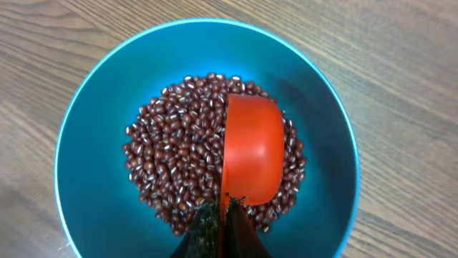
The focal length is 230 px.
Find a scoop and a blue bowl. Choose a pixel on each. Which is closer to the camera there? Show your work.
Scoop: at (253, 138), depth ≈ 10.7 cm
Blue bowl: at (113, 228), depth ≈ 15.1 cm
Depths: 10.7 < 15.1
Answer: scoop
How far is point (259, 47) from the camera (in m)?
0.134
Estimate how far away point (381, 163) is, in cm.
21.1
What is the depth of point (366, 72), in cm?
21.5
